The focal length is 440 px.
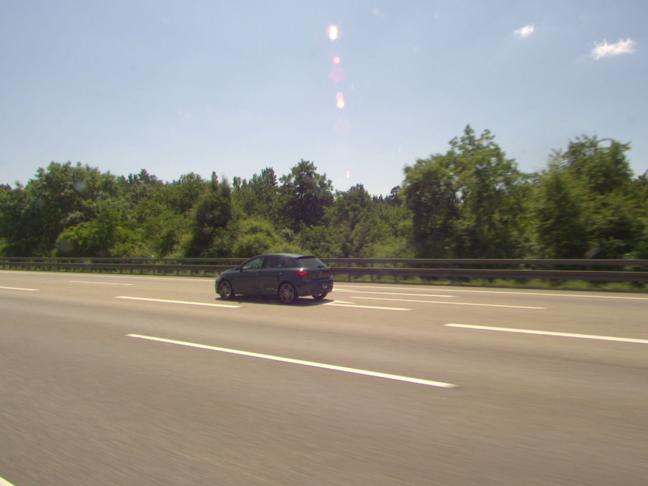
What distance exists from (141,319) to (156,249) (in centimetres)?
3584

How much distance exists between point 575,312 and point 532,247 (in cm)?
1310

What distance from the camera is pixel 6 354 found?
678cm

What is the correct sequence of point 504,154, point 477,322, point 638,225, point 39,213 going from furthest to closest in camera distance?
point 39,213 → point 504,154 → point 638,225 → point 477,322

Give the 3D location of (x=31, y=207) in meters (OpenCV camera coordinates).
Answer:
(-32.92, -3.79, 51.90)

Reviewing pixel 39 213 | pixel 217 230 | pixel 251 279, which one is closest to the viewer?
pixel 251 279

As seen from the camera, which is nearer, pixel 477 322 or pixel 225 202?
pixel 477 322

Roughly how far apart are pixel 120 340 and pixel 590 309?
10.7 metres

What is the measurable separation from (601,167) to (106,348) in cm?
2429

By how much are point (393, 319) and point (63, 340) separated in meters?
6.29

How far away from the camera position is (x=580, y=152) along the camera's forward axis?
80.6 ft

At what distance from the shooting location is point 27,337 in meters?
8.18

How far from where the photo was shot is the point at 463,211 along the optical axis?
84.7 ft

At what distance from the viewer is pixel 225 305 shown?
12625mm

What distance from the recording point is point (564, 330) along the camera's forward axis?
806 centimetres

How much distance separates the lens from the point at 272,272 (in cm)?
1319

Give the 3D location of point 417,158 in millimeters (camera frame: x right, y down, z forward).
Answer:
(6025, -5209, 27724)

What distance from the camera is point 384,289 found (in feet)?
56.0

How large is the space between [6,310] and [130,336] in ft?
20.8

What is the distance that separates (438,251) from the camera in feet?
79.9

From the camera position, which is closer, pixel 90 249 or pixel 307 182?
pixel 90 249

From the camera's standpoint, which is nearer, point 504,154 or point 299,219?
point 504,154

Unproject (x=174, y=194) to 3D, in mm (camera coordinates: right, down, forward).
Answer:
(-24091, -7590, 73062)
